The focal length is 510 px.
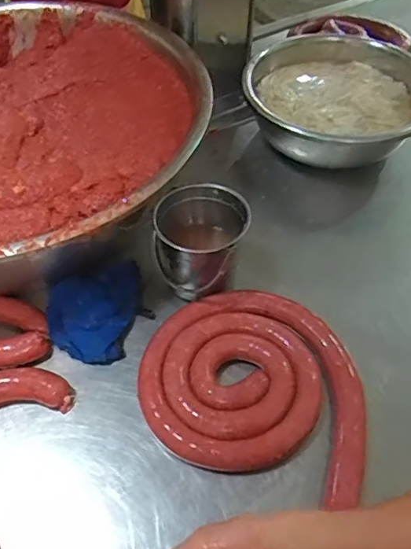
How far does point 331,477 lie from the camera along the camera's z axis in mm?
610

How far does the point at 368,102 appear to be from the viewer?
0.977 meters

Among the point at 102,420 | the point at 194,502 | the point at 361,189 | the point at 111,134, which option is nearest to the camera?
the point at 194,502

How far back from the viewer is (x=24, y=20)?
3.246ft

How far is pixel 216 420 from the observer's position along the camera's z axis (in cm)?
62.5

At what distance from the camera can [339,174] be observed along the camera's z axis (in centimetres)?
93.6

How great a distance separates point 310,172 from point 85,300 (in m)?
0.478

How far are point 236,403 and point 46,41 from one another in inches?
31.17

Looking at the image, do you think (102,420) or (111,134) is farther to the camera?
(111,134)

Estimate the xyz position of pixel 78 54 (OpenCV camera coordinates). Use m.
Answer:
(-0.226, -0.391, 0.911)

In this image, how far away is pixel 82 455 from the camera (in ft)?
2.062

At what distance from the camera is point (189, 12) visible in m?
0.911

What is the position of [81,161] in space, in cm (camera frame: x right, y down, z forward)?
(-18.4, -16.7, 75.6)

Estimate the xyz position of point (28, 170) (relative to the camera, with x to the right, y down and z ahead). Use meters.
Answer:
(-0.246, -0.145, 0.706)

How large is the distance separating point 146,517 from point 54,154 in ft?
1.689

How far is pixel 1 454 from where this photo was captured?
24.97 inches

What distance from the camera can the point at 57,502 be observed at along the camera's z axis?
1.965ft

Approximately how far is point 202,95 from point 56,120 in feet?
0.763

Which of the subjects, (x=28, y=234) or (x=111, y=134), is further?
(x=111, y=134)

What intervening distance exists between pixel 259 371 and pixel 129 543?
10.02 inches

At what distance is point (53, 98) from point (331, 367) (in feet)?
1.974

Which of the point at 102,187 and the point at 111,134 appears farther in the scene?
the point at 111,134

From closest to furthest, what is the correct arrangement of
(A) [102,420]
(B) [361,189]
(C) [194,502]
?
(C) [194,502]
(A) [102,420]
(B) [361,189]
